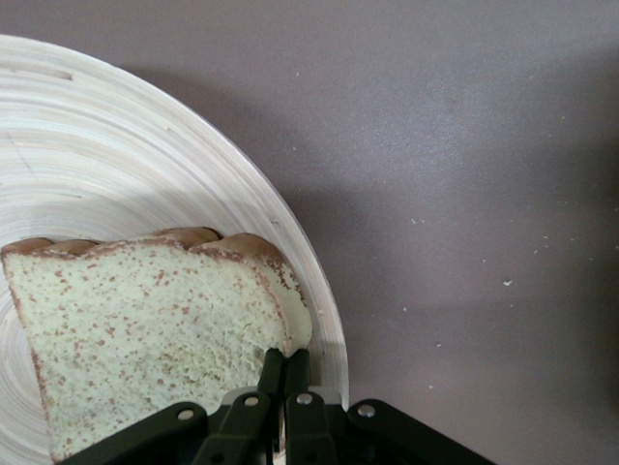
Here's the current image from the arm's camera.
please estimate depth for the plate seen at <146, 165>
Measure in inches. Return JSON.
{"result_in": 7}

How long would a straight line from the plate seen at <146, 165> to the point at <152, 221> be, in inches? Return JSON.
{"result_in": 1}

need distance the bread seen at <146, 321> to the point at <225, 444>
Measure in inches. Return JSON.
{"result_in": 4}

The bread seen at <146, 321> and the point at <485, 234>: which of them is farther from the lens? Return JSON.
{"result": "point at <485, 234>"}

